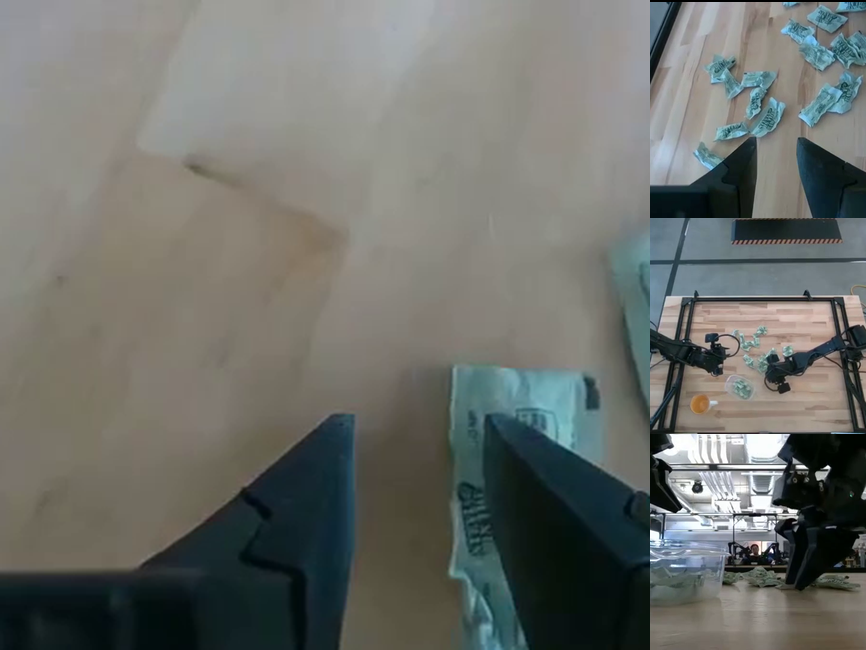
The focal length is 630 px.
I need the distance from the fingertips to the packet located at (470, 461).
7 mm

